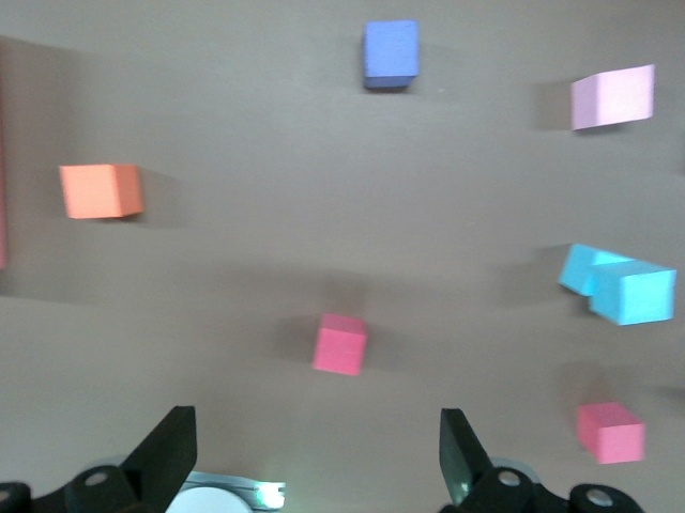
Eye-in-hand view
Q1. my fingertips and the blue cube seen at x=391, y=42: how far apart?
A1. Measured at the fingertips, my distance to the blue cube seen at x=391, y=42 is 17.2 in.

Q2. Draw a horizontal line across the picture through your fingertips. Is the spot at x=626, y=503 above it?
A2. No.

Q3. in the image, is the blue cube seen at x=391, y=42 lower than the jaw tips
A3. No.

